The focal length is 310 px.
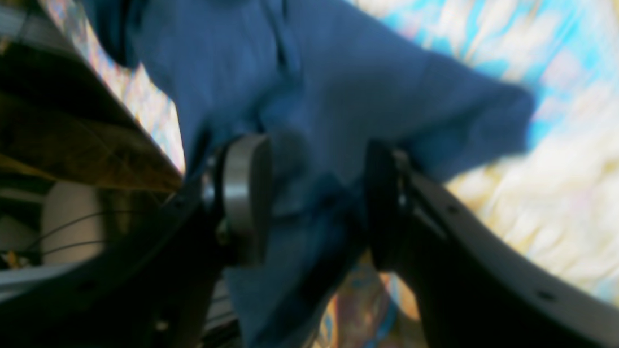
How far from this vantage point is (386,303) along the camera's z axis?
143mm

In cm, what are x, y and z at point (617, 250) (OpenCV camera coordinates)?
(10.0, 2.5, 9.8)

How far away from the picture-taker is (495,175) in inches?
4.78

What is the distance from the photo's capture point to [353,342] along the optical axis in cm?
14.8

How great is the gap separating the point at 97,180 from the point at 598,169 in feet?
3.381

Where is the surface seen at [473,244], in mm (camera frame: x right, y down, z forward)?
(34, 15, 64)

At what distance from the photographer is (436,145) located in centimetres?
11.7

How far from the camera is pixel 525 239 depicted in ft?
0.372

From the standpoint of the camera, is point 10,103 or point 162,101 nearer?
point 162,101

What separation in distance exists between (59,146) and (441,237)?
3.242 ft

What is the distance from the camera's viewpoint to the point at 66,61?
0.807m

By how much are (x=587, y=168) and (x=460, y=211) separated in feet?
0.216

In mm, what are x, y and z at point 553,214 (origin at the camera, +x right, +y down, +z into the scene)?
(88, 14, 109)

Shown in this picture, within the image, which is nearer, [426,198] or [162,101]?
[426,198]

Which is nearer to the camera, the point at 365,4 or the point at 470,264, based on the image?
the point at 470,264

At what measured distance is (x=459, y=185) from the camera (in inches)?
4.61

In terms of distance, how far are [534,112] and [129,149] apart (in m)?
1.035

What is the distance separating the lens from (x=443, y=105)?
4.60 inches

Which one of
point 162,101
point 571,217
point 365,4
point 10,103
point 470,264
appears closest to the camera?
point 470,264

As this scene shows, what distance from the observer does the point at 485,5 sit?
0.131 m

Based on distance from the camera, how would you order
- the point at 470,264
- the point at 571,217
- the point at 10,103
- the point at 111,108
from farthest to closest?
the point at 111,108 > the point at 10,103 > the point at 571,217 > the point at 470,264

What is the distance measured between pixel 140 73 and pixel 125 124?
2.501 ft

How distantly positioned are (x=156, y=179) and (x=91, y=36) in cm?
68.2
